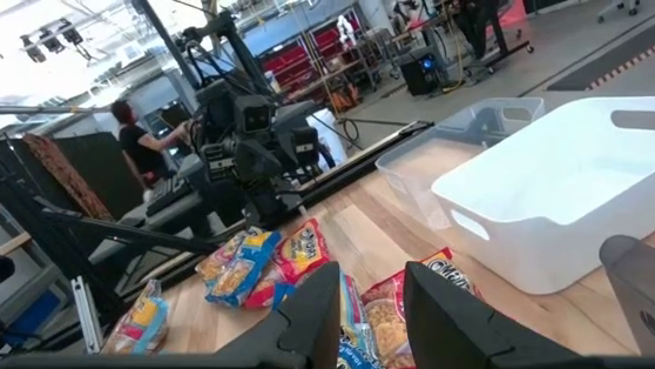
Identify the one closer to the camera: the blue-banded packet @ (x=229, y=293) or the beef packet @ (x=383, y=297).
The beef packet.
